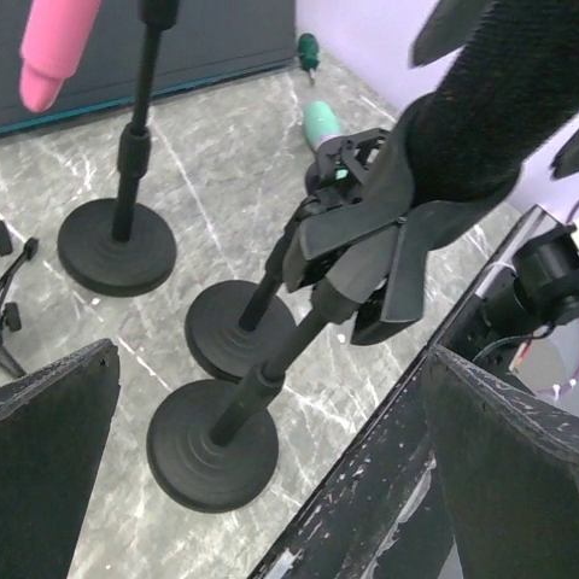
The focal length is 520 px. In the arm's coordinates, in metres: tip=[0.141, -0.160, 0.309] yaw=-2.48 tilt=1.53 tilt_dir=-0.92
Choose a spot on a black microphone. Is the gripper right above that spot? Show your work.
Black microphone: at (549, 48)
Spot straight below the gripper: (136, 547)
Gap right in the picture ≈ 0.041 m
Gap up in the picture ≈ 0.048 m
Picture right, in the arm's axes = (cos(yaw), sin(yaw)) = (cos(-2.48), sin(-2.48)) = (-0.789, -0.614)
Picture up, in the arm's axes = (-sin(yaw), cos(yaw)) = (0.614, -0.789)
Move = gap right × picture right + gap up × picture up = 0.041 × (-0.789, -0.614) + 0.048 × (0.614, -0.789) = (-0.003, -0.063) m
Goal = tip + move = (0.141, -0.160) + (-0.003, -0.063) = (0.138, -0.223) m
Length of the move = √((-0.003)² + (-0.063)²) = 0.063 m
Lined up (within 0.02 m)? 0.063 ≥ 0.02, so no
